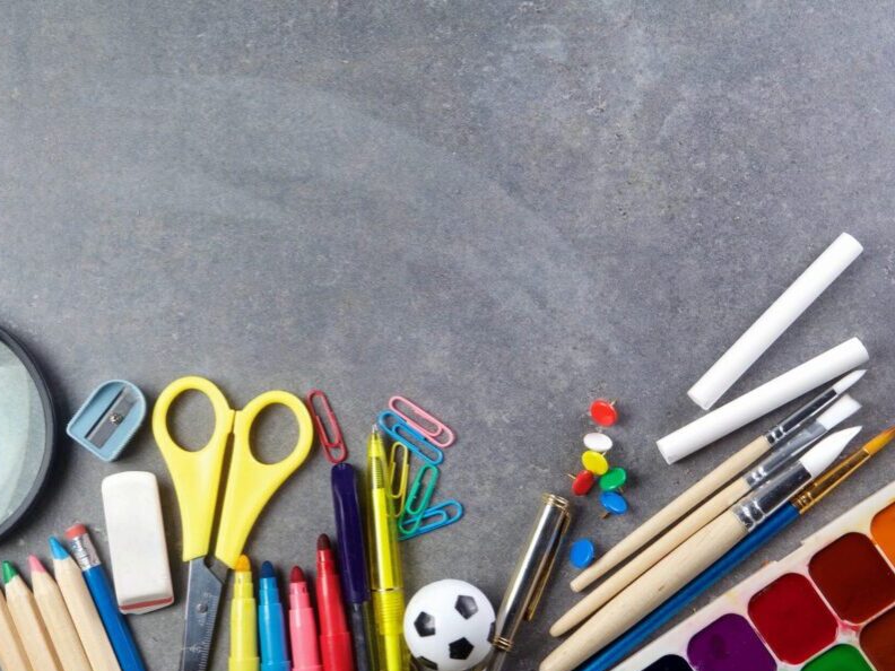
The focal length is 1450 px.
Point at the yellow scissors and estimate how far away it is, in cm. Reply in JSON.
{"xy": [203, 507], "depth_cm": 51.7}
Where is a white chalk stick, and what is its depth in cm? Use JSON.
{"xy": [762, 399], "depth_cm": 51.1}
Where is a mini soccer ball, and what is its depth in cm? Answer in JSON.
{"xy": [449, 625], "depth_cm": 48.8}
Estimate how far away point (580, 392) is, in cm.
52.5
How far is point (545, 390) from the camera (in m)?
0.525
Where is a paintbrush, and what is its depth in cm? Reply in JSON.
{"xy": [691, 557], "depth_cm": 49.4}
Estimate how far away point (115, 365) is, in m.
0.532
